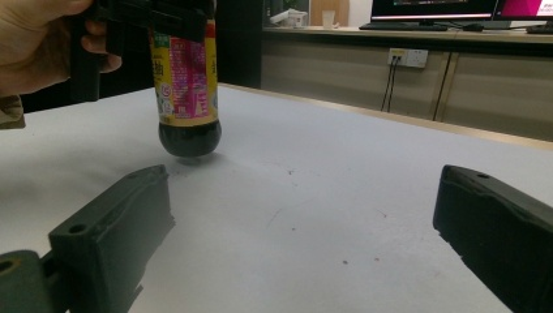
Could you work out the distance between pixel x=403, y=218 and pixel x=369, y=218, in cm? distance from pixel x=403, y=218 to pixel x=369, y=218 is roughly 2.8 centimeters
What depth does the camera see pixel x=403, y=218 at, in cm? The range from the camera to pixel x=403, y=218 is 23.2 centimeters.
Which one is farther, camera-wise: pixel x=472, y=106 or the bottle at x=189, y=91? When pixel x=472, y=106 and the bottle at x=189, y=91 are compared by camera distance, the farther is pixel x=472, y=106.
